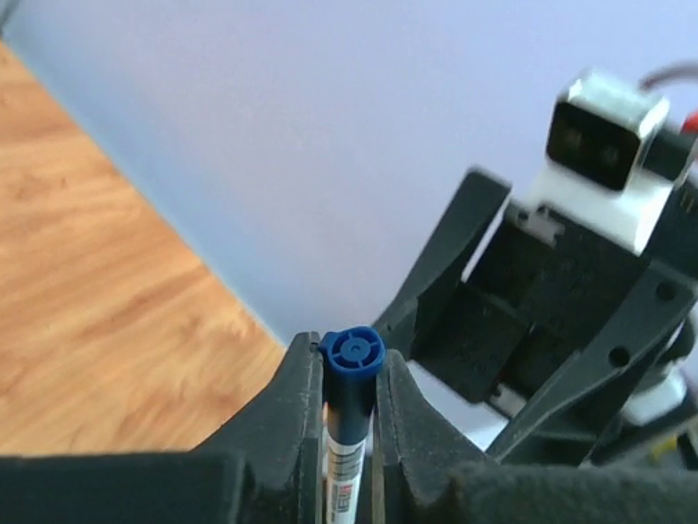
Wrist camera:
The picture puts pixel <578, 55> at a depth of 0.68 m.
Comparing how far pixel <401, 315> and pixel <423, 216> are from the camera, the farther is pixel <423, 216>.
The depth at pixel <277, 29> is 0.77 m.
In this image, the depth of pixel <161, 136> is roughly 0.85 m.
